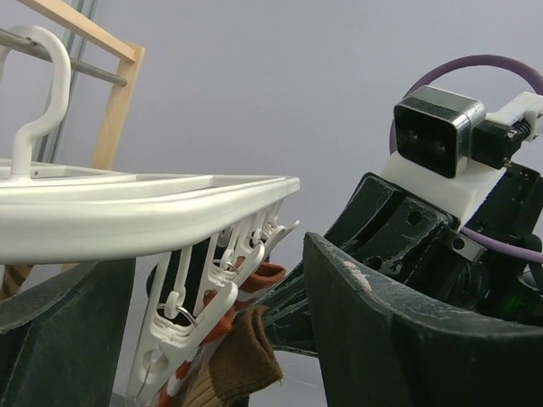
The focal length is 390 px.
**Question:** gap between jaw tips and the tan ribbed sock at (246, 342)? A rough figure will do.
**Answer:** I'd put it at 0.06 metres.

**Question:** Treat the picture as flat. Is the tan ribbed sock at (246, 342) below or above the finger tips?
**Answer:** The tan ribbed sock at (246, 342) appears below the finger tips in the picture.

